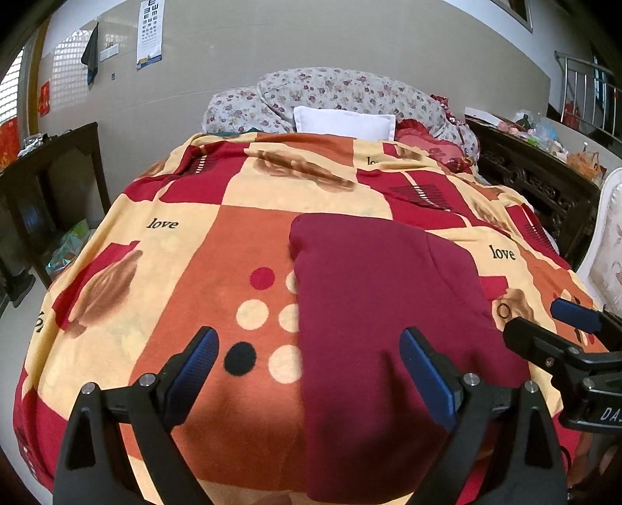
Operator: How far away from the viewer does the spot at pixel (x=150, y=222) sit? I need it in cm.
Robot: 29.7 cm
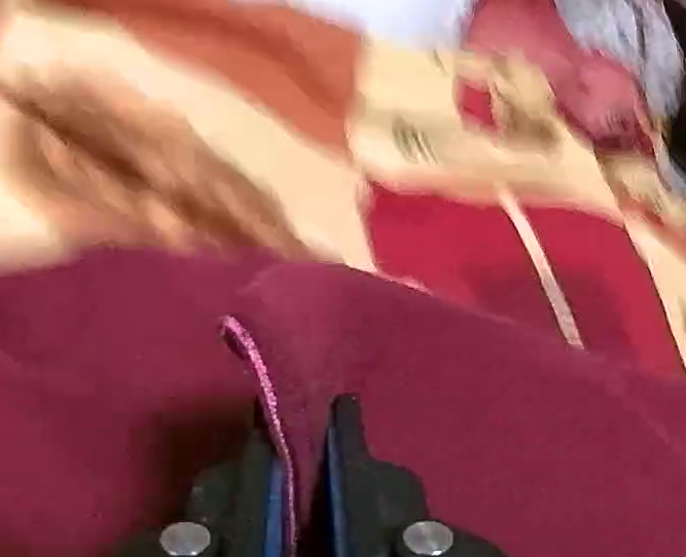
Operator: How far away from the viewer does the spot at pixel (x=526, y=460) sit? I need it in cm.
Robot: 20.4 cm
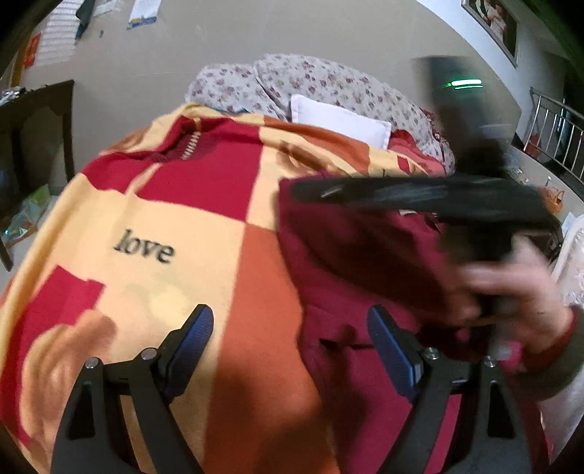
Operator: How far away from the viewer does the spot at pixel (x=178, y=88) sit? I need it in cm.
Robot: 82.1 cm
